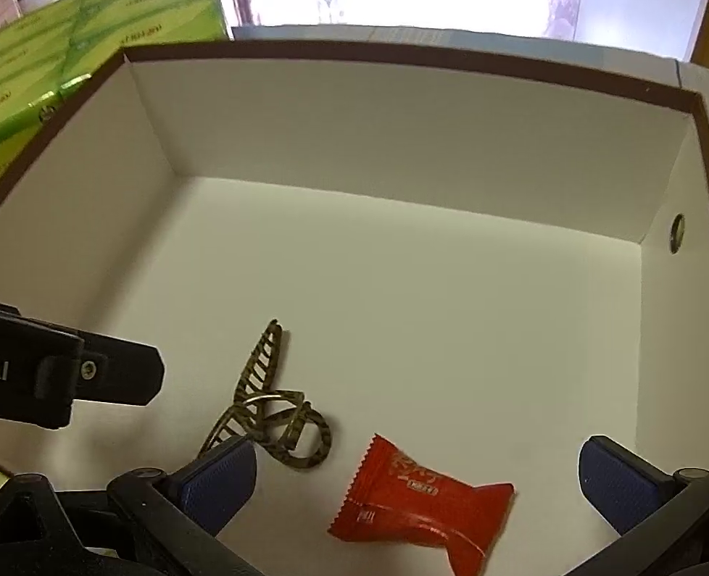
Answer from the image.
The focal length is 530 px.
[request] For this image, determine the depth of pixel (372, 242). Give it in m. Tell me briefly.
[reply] The range from the camera to pixel (372, 242) is 0.329 m.
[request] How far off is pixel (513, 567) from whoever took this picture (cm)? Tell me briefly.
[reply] Pixel (513, 567) appears at a camera distance of 21.1 cm.
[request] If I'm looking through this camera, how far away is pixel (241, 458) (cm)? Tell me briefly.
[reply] Looking through the camera, pixel (241, 458) is about 12.0 cm away.
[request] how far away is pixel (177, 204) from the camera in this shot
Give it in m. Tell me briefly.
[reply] The camera sees pixel (177, 204) at a depth of 0.375 m.
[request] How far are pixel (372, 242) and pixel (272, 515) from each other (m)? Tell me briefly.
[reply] The distance separating pixel (372, 242) and pixel (272, 515) is roughly 0.170 m.
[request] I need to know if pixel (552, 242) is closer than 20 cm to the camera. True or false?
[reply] false
